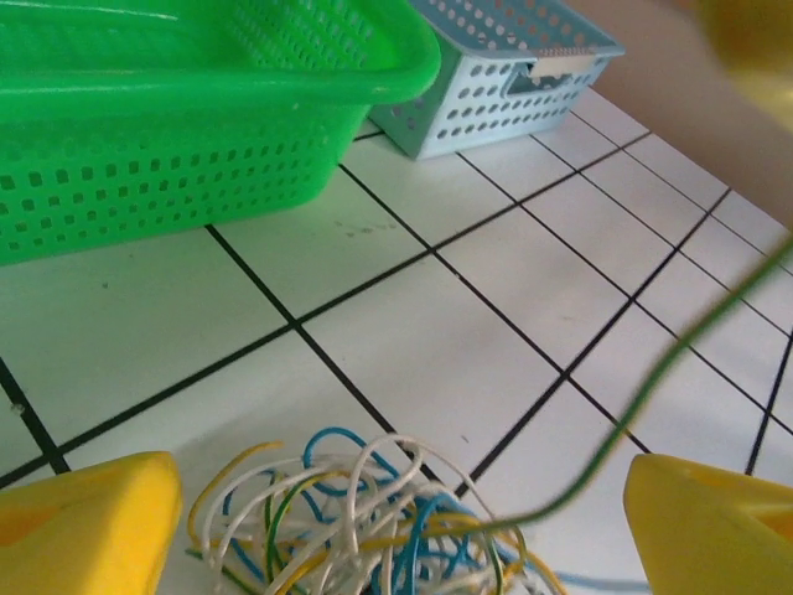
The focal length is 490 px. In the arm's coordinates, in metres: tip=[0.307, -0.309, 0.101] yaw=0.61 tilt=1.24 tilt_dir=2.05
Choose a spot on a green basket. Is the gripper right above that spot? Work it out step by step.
Green basket: at (130, 158)
Spot straight below the gripper: (322, 570)
Gap right in the image ~ -0.088 m
Gap up in the image ~ 0.112 m
Image right, in the arm's axes = (cos(yaw), sin(yaw)) = (cos(0.61), sin(0.61)) = (0.820, 0.573)
Image up, in the arm's axes = (-sin(yaw), cos(yaw)) = (-0.573, 0.820)
Move = gap right * image right + gap up * image up = -0.088 * (0.820, 0.573) + 0.112 * (-0.573, 0.820) = (-0.136, 0.041) m
Target = tip + move = (0.307, -0.309) + (-0.136, 0.041) = (0.171, -0.268) m
Distance to move = sqrt((-0.136)**2 + 0.041**2) = 0.142 m
Lined up (within 0.02 m)? 0.142 >= 0.02, so no
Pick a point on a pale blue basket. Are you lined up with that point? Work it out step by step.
Pale blue basket: at (522, 58)
Spot straight below the gripper: (322, 570)
Gap right in the image ~ 0.079 m
Gap up in the image ~ 0.267 m
Image right, in the arm's axes = (cos(yaw), sin(yaw)) = (cos(0.61), sin(0.61)) = (0.820, 0.573)
Image up, in the arm's axes = (-sin(yaw), cos(yaw)) = (-0.573, 0.820)
Move = gap right * image right + gap up * image up = 0.079 * (0.820, 0.573) + 0.267 * (-0.573, 0.820) = (-0.088, 0.264) m
Target = tip + move = (0.307, -0.309) + (-0.088, 0.264) = (0.219, -0.045) m
Distance to move = sqrt((-0.088)**2 + 0.264**2) = 0.278 m
Lined up (within 0.02 m)? 0.278 >= 0.02, so no
